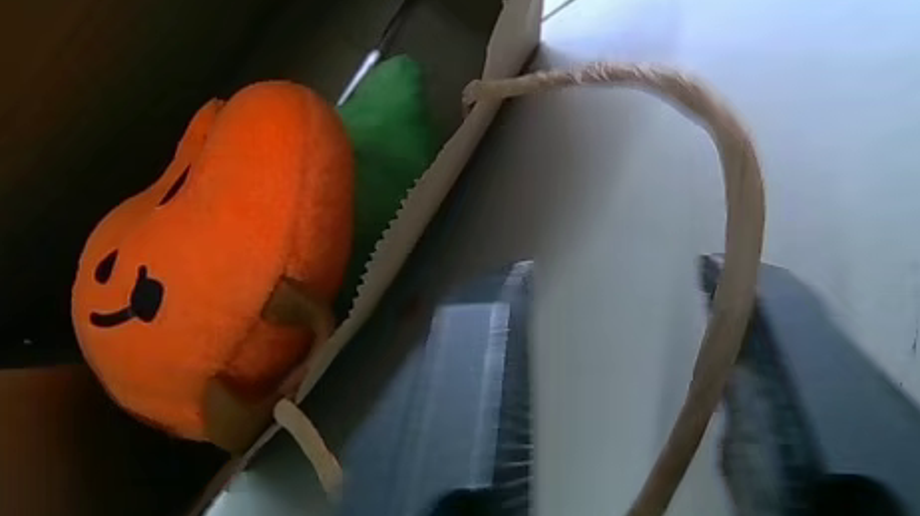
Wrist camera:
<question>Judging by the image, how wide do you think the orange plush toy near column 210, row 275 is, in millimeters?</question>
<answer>about 93 mm</answer>
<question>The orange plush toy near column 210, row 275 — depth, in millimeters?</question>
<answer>about 194 mm</answer>
